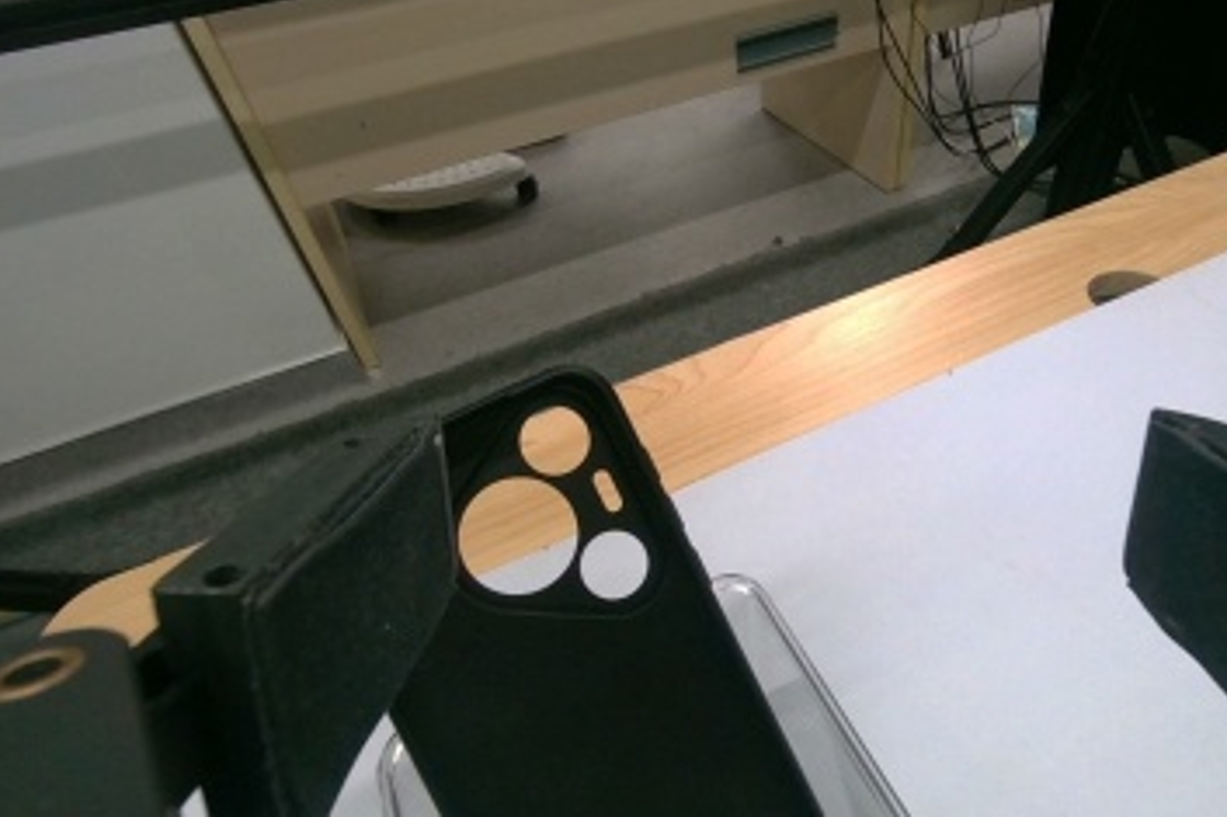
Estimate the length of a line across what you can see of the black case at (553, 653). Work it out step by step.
True span: about 8.0 cm
Opposite edges: (398, 729), (708, 579)
Span in pixels = sqrt((708 - 398)^2 + (729 - 579)^2) = 344 px
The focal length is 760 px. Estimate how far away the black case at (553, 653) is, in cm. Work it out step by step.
Depth = focal length * true span / span in pixels = 760 * 8.0 / 344 = 17.7 cm
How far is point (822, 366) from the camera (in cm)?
40.0
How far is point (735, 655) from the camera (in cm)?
19.4
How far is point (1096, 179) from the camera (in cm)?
143.3
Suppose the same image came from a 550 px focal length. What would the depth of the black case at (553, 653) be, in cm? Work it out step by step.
Depth = focal length * true span / span in pixels = 550 * 8.0 / 344 = 12.8 cm
